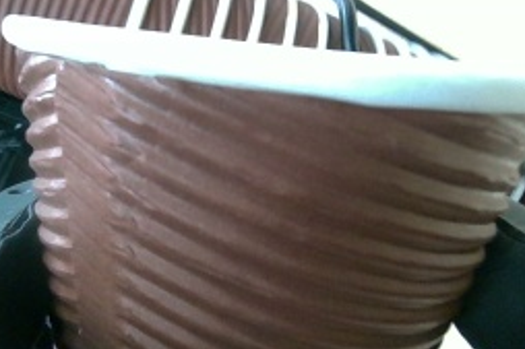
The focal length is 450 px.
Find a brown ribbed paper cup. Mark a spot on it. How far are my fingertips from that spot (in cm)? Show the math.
Where the fingertips would meet: at (241, 201), depth ≈ 11.2 cm
Brown ribbed paper cup: at (265, 232), depth ≈ 5.5 cm
Ahead = object depth − fingertip depth = 5.5 − 11.2 = -5.7 cm
Right of the fingertips ≈ -0.1 cm
Down from the fingertips ≈ 0.1 cm
Total distance = √(ahead² + right² + down²) = √((-5.7)² + (-0.1)² + 0.1²) = 5.7 cm
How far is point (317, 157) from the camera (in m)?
0.05
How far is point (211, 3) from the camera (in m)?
0.16
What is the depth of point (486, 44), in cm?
27.4
